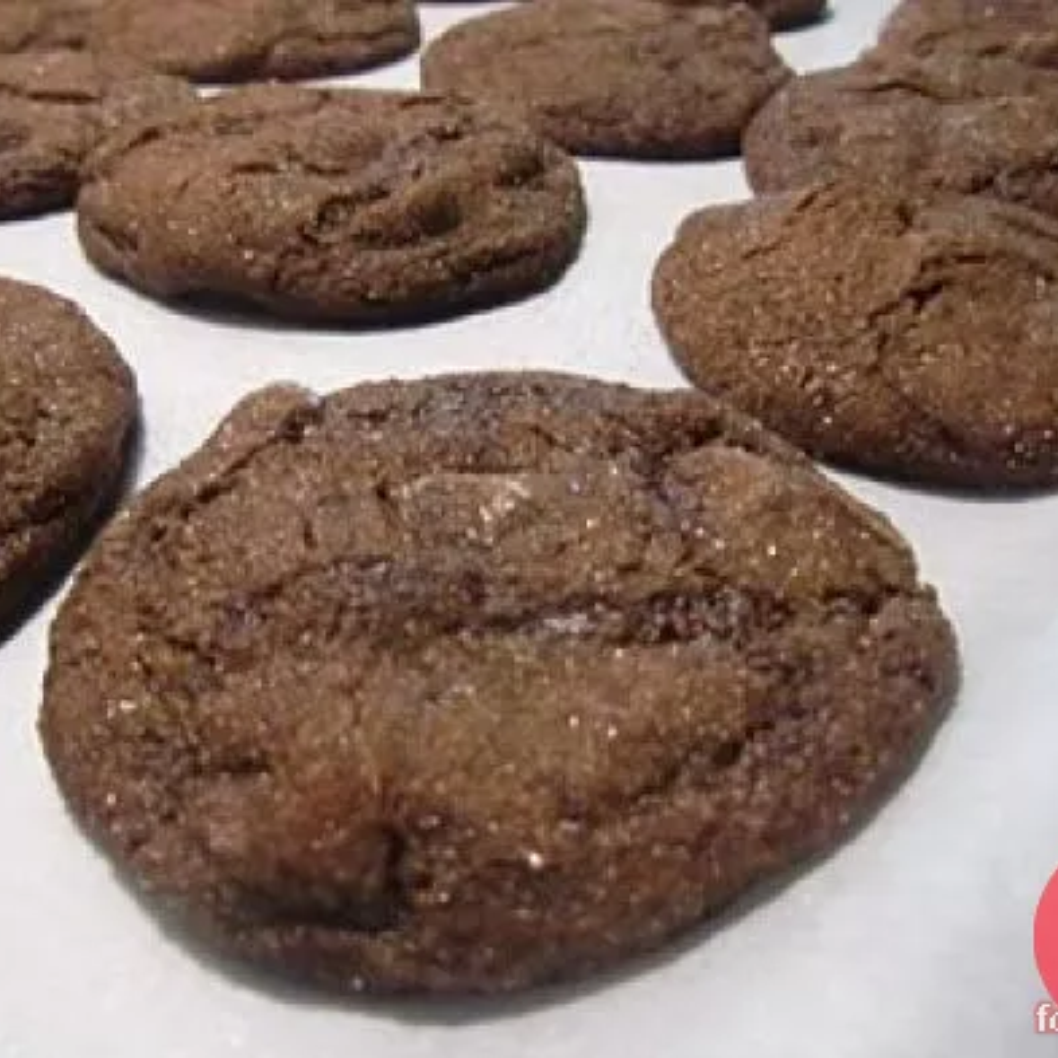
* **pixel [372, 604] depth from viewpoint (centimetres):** 21
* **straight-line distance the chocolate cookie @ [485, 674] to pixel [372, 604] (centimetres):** 1
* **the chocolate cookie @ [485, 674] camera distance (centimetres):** 21
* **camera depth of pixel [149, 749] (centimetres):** 21
